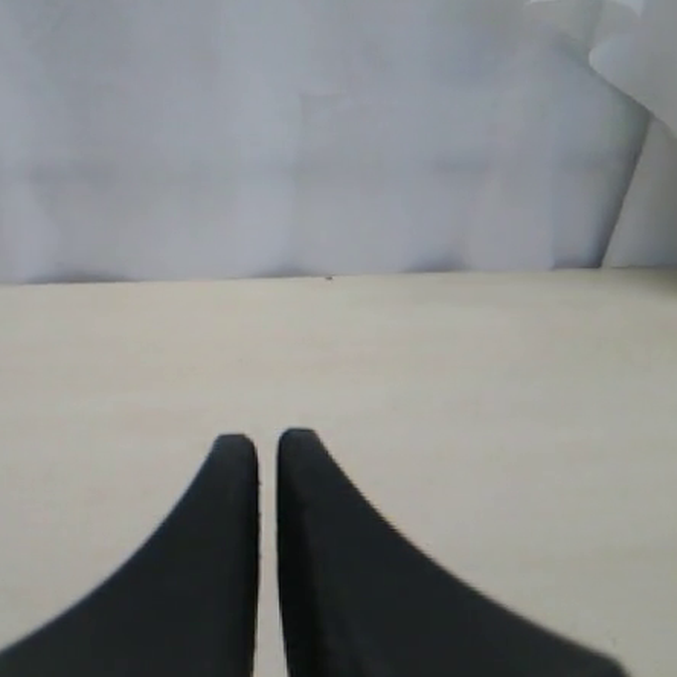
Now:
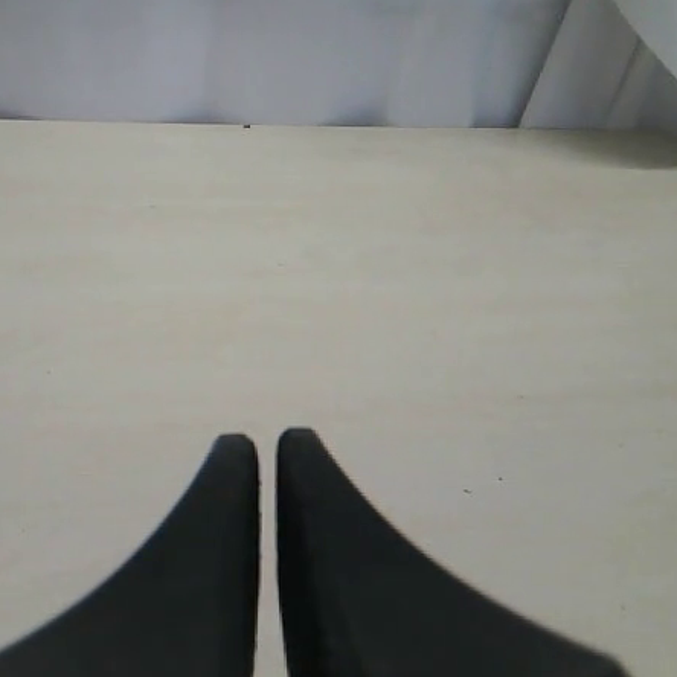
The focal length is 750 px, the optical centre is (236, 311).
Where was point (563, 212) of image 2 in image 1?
[657, 355]
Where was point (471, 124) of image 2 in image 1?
[551, 266]
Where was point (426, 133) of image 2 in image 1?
[506, 278]
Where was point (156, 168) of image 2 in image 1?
[244, 323]
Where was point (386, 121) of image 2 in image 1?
[466, 267]
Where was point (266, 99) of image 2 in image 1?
[346, 253]
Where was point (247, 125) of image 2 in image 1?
[329, 277]
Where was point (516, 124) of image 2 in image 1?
[597, 265]
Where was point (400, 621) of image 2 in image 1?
on the gripper
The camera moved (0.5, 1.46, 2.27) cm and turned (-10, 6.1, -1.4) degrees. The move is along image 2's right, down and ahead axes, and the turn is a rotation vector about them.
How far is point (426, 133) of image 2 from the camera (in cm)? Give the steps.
Same point in image 1: (506, 278)
Lens distortion: small
With the camera's turn undone = (506, 278) rotated by (10, -6.1, 1.4) degrees = (426, 153)
Shift in y = 153 − 133 = 20 px
Pixels from centre = 153 − 311 = -158 px
Depth = (focal length × move down − pixels from centre × move ahead) ÷ shift = (750 × 1.46 − (-158) × 2.27) ÷ 20 = (1095 − (-358.66)) ÷ 20 = 1453.66 ÷ 20 = 72.7 cm
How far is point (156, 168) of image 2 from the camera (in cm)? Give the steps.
Same point in image 1: (244, 323)
Lens distortion: small
With the camera's turn undone = (244, 323) rotated by (10, -6.1, 1.4) degrees = (165, 190)
Shift in y = 190 − 168 = 22 px
Pixels from centre = 190 − 311 = -121 px
Depth = (focal length × move down − pixels from centre × move ahead) ÷ shift = (750 × 1.46 − (-121) × 2.27) ÷ 22 = (1095 − (-274.67)) ÷ 22 = 1369.67 ÷ 22 = 62.3 cm
